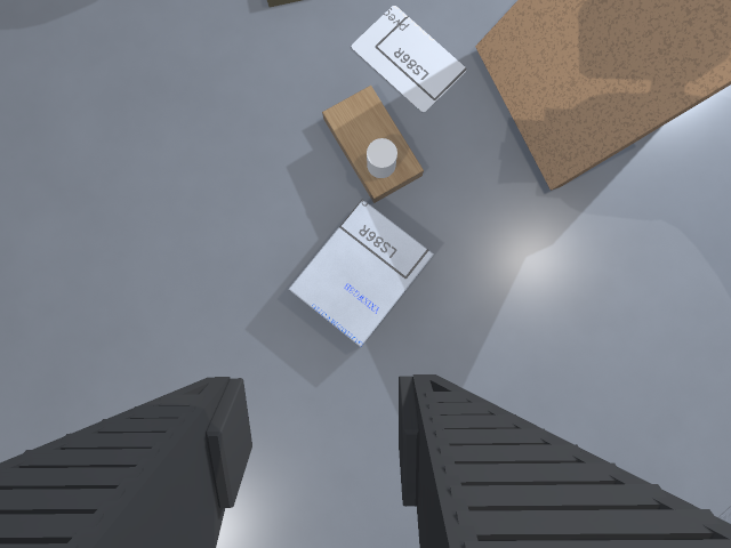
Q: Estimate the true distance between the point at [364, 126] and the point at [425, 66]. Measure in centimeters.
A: 7.8
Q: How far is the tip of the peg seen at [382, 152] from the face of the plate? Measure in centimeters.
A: 2.4
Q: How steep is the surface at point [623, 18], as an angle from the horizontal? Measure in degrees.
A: 58
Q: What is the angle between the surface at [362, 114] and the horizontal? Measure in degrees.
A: 0
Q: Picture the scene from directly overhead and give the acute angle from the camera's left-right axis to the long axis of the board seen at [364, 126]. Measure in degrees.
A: 60
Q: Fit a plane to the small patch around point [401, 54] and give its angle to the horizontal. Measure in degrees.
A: 0
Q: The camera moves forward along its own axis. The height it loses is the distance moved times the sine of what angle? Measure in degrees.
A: 82
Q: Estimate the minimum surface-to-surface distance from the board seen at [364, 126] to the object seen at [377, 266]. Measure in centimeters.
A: 0.9
